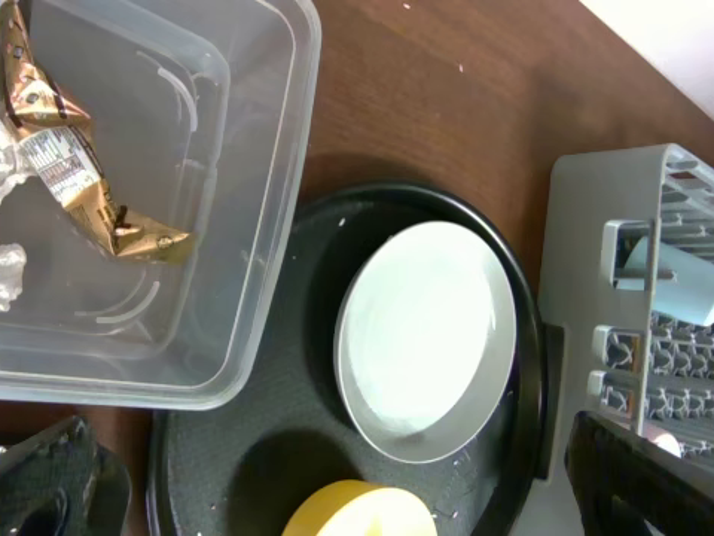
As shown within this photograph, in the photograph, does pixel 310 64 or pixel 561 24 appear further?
pixel 561 24

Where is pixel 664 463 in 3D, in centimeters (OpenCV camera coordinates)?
(4.5, 2.9, 7.3)

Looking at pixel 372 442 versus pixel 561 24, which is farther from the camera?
pixel 561 24

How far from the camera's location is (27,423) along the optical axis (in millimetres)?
241

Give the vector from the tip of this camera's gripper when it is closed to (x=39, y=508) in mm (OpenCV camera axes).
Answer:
(-47, 6, -18)

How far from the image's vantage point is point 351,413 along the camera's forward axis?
1.097 feet

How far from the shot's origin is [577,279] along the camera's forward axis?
1.525 feet

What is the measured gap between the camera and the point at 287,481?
32.8cm

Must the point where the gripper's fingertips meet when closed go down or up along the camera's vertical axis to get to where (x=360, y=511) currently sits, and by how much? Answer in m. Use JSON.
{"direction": "down", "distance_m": 0.121}

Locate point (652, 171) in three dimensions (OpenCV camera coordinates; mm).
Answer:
(259, -84, 433)

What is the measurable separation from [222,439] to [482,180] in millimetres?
310

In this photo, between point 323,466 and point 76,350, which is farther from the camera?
point 323,466

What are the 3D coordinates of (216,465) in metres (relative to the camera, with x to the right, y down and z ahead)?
(-0.088, 0.124, 0.298)

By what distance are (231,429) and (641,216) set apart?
0.38 metres

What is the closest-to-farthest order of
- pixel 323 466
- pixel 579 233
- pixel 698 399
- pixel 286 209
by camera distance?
1. pixel 286 209
2. pixel 323 466
3. pixel 579 233
4. pixel 698 399

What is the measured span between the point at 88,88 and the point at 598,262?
1.405 ft

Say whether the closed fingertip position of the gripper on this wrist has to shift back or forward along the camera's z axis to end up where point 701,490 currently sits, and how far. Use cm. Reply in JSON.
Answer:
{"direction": "back", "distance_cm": 2.9}

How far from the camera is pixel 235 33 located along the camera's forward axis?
25.0cm

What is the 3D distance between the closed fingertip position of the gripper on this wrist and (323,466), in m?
0.27

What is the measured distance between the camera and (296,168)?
8.38 inches

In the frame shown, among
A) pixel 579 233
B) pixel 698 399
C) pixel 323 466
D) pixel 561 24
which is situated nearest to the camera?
pixel 323 466

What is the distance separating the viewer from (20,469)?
0.07 m

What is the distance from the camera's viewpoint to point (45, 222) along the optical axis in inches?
9.44

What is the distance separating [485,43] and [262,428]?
1.247ft

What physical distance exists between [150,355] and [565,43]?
0.51 meters

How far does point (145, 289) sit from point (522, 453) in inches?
14.68

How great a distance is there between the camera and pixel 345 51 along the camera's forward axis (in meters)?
0.35
